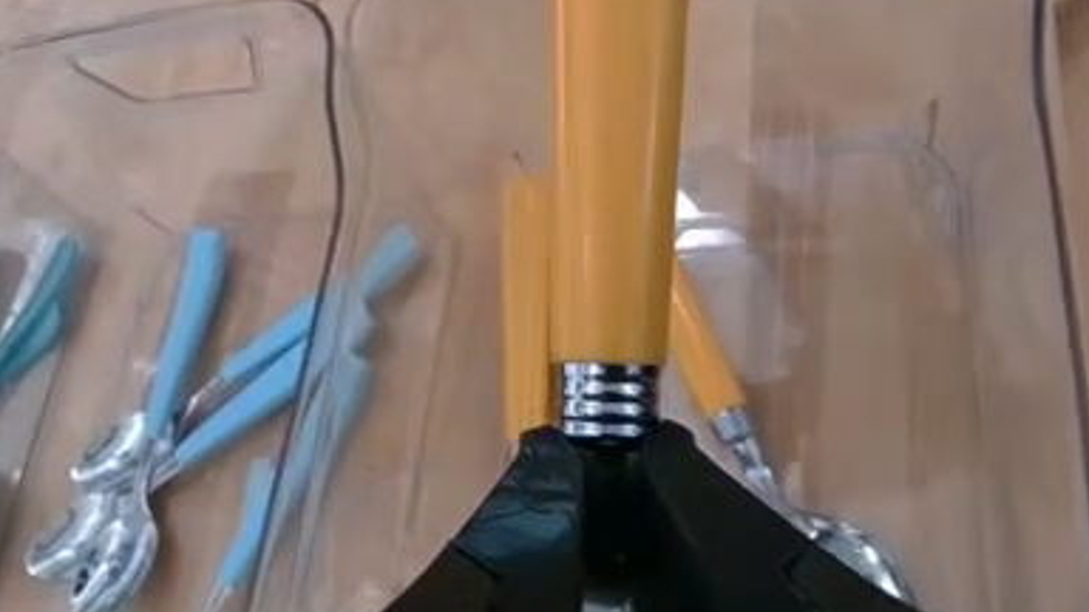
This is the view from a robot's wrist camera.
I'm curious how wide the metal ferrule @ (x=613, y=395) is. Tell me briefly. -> 0.011 meters or so.
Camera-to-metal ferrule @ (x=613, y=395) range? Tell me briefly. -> Its depth is about 0.106 meters.
